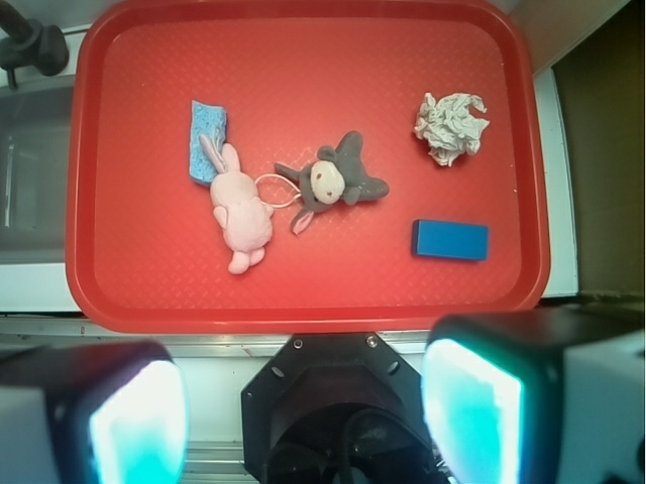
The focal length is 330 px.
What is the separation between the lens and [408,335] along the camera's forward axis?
28.8cm

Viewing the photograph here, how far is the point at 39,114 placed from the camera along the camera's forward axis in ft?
0.967

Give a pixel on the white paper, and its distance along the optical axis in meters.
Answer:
(450, 125), 0.259 meters

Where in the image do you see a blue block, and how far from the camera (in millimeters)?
(450,239), 279 millimeters

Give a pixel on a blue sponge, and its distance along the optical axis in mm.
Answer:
(209,137), 268 mm

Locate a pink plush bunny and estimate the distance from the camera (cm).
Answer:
(239, 205), 25.4 cm

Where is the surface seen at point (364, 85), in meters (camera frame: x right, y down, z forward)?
(0.052, -0.146, 0.296)

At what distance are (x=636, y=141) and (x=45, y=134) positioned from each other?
514mm

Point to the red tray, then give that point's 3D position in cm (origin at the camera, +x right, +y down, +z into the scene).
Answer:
[131,292], at (-15.1, 4.0, 28.3)

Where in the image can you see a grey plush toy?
(332, 183)

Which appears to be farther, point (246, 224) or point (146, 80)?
point (146, 80)

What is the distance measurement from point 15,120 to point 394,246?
0.379 meters

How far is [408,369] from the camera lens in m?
0.262

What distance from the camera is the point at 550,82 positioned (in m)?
0.307

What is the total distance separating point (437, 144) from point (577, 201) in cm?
16.1

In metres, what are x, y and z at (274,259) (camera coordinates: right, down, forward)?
(-0.028, 0.011, 0.286)

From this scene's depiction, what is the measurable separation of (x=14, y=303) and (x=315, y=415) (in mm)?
293

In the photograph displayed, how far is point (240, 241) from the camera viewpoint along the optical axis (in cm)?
25.9

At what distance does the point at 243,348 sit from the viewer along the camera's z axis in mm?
283

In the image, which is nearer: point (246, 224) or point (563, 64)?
point (246, 224)

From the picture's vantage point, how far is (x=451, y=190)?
293mm

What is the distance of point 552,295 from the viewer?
0.980 ft
